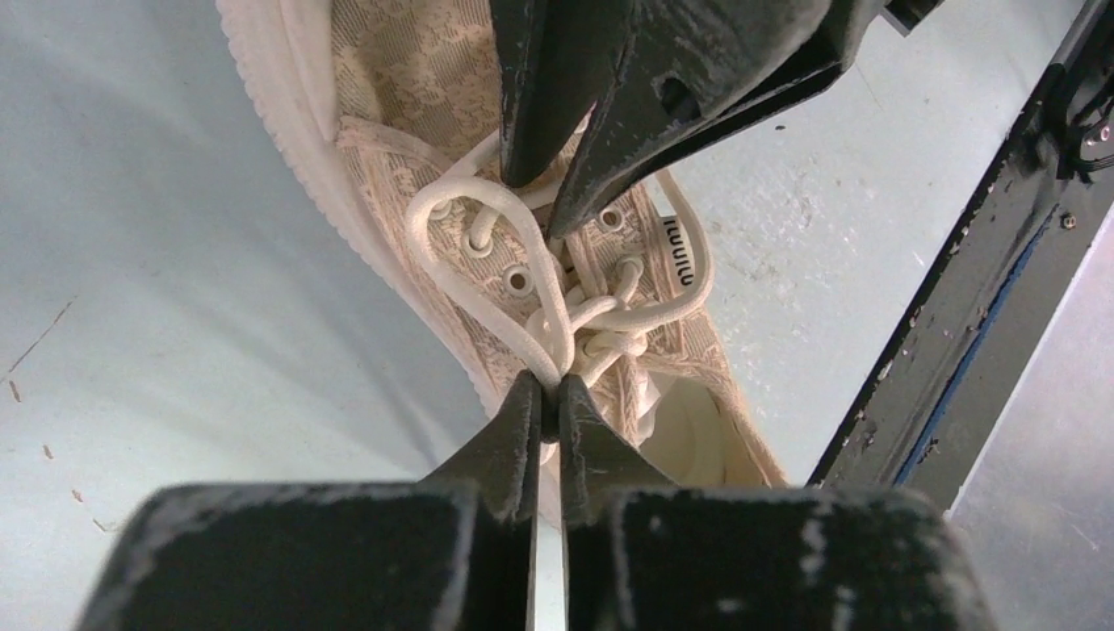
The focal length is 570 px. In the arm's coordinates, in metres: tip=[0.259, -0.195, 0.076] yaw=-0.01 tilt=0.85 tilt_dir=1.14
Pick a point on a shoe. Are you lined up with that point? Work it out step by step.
Shoe: pixel (369, 72)
Spot straight below the gripper: (474, 342)
Offset right in the picture ≈ -0.039 m
Offset up in the picture ≈ 0.081 m
Picture right, in the arm's axes = (cos(yaw), sin(yaw)) = (cos(-0.01), sin(-0.01)) = (1.000, -0.010)
Picture up, in the arm's axes = (-sin(yaw), cos(yaw)) = (0.010, 1.000)
Move = offset right × picture right + offset up × picture up = -0.039 × (1.000, -0.010) + 0.081 × (0.010, 1.000) = (-0.038, 0.081) m
New position = tip + move = (0.259, -0.195) + (-0.038, 0.081) = (0.221, -0.114) m
Distance to move = √((-0.038)² + 0.081²) = 0.089 m
Lined up (within 0.02 m)? 0.089 ≥ 0.02, so no
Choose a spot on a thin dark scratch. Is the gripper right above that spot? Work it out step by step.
Thin dark scratch: pixel (9, 375)
Spot straight below the gripper: (474, 342)
Offset right in the picture ≈ -0.134 m
Offset up in the picture ≈ 0.001 m
Picture right, in the arm's axes = (cos(yaw), sin(yaw)) = (cos(-0.01), sin(-0.01)) = (1.000, -0.010)
Picture up, in the arm's axes = (-sin(yaw), cos(yaw)) = (0.010, 1.000)
Move = offset right × picture right + offset up × picture up = -0.134 × (1.000, -0.010) + 0.001 × (0.010, 1.000) = (-0.134, 0.002) m
New position = tip + move = (0.259, -0.195) + (-0.134, 0.002) = (0.125, -0.193) m
Distance to move = √((-0.134)² + 0.002²) = 0.134 m
Lined up (within 0.02 m)? 0.134 ≥ 0.02, so no
